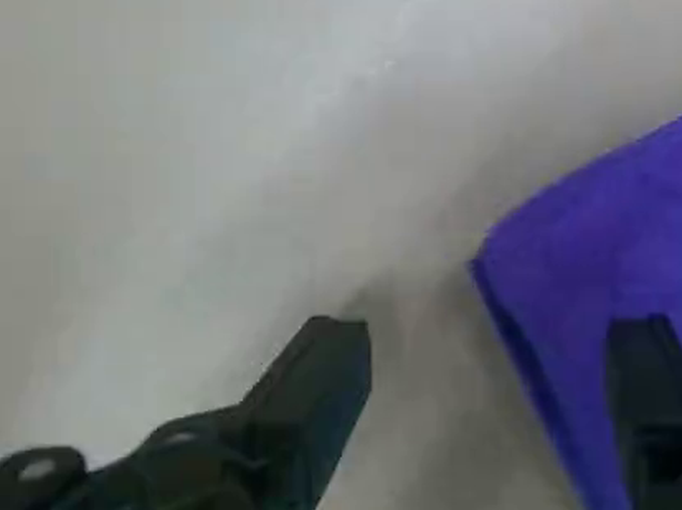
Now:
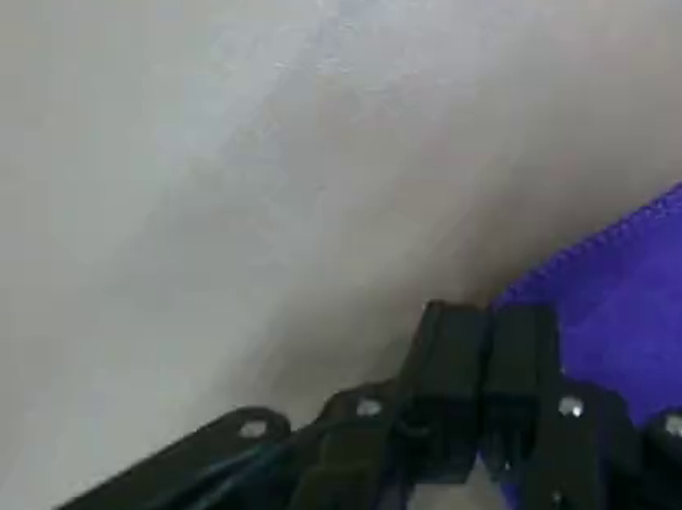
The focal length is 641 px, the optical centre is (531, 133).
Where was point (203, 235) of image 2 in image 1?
[265, 120]
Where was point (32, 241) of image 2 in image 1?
[122, 115]
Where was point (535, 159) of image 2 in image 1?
[564, 73]
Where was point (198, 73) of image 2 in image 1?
out of view
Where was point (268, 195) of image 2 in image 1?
[323, 89]
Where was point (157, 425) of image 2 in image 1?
[217, 284]
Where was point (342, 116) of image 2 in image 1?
[391, 22]
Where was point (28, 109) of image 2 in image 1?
[126, 0]
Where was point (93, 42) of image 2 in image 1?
out of view
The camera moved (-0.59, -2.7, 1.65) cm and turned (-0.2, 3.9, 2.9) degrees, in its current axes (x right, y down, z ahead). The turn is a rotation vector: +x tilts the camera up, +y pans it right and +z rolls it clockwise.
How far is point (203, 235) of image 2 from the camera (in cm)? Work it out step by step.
Match in image 1: (265, 120)
Lens distortion: small
Corrected for the turn = (265, 120) rotated by (0.2, -3.9, -2.9) degrees = (212, 132)
Disparity in y = 132 - 235 = -103 px
Pixels from centre = 132 - 133 = -1 px
Depth = (focal length × move down - pixels from centre × move ahead) / disparity = (641 × (-2.7) - (-1) × 1.65) / (-103) = (-1730.7 - (-1.65)) / (-103) = -1729.05 / (-103) = 16.8 cm
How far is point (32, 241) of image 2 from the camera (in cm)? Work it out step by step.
Match in image 1: (122, 115)
Lens distortion: too large to triangulate
Depth ≈ 16.1 cm
